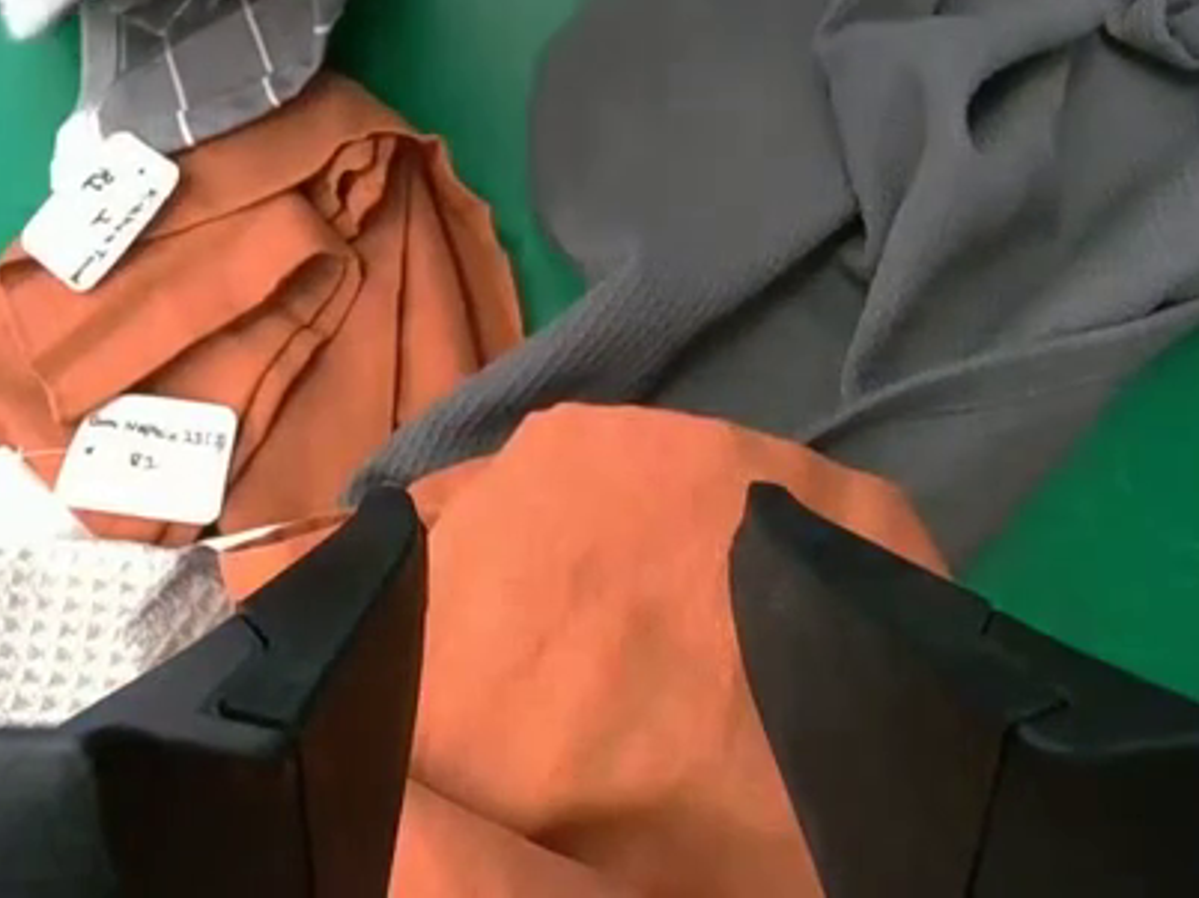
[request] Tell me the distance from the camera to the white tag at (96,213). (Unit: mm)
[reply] 309 mm
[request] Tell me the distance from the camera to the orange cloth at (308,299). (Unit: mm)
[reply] 296 mm
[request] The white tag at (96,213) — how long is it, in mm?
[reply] 50 mm
